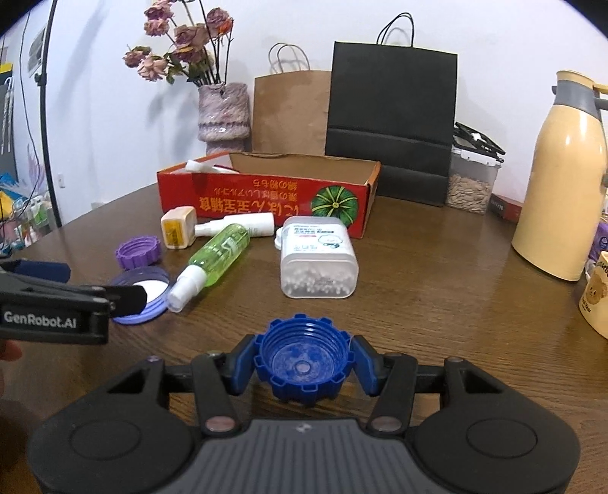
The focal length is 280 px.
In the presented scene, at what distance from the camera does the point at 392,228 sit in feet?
1.260

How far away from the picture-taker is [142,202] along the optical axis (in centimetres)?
48.4

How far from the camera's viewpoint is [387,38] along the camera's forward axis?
0.450 metres

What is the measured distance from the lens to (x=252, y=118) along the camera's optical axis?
625mm

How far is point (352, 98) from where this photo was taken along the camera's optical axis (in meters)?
0.470

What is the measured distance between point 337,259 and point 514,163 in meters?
0.594

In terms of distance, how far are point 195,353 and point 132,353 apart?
5.0 centimetres

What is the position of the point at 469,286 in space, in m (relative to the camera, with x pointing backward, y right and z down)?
(-0.263, 0.174, 0.012)

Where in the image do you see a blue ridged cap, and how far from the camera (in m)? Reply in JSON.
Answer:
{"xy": [303, 355], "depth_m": 0.138}

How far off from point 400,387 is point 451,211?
0.513m

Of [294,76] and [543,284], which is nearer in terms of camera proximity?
[543,284]

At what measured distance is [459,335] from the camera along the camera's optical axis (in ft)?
0.662

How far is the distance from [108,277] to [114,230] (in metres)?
0.156

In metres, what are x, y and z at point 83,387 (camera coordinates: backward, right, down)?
(-0.138, -0.153, 0.078)

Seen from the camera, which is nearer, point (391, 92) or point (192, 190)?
point (192, 190)

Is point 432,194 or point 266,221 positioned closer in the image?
point 266,221

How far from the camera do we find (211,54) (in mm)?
522

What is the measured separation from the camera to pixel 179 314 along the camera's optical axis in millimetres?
213
